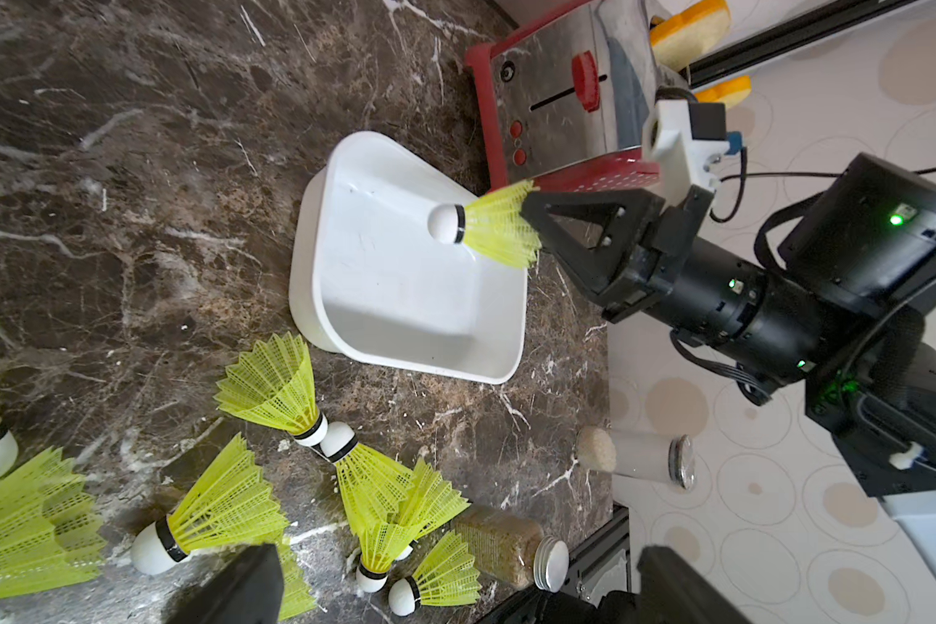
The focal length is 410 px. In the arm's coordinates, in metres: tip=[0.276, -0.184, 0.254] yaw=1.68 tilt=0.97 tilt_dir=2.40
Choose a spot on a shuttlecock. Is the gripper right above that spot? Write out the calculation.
Shuttlecock: at (20, 544)
Where the gripper would land: (166, 446)
Offset right in the picture ≈ -0.063 m
Offset up in the picture ≈ -0.026 m
Picture right, in the arm's axes = (cos(yaw), sin(yaw)) = (cos(1.68), sin(1.68)) = (-0.109, 0.994)
Picture up, in the arm's axes = (-sin(yaw), cos(yaw)) = (-0.994, -0.109)
Move = offset right × picture right + offset up × picture up = -0.063 × (-0.109, 0.994) + (-0.026) × (-0.994, -0.109) = (0.033, -0.060) m
New position = tip + move = (0.276, -0.184) + (0.033, -0.060) = (0.309, -0.244) m
Distance to move = √(0.033² + (-0.060)²) = 0.068 m
Lined up (within 0.02 m)? 0.068 ≥ 0.02, so no
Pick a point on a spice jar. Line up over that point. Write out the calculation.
Spice jar: at (522, 557)
Where the gripper would land: (166, 446)
Offset right in the picture ≈ 0.266 m
Offset up in the picture ≈ -0.117 m
Picture right, in the arm's axes = (cos(yaw), sin(yaw)) = (cos(1.68), sin(1.68)) = (-0.109, 0.994)
Picture up, in the arm's axes = (-sin(yaw), cos(yaw)) = (-0.994, -0.109)
Move = offset right × picture right + offset up × picture up = 0.266 × (-0.109, 0.994) + (-0.117) × (-0.994, -0.109) = (0.087, 0.277) m
New position = tip + move = (0.276, -0.184) + (0.087, 0.277) = (0.363, 0.093) m
Distance to move = √(0.087² + 0.277²) = 0.290 m
Lined up before the move (within 0.02 m)? 0.290 ≥ 0.02, so no
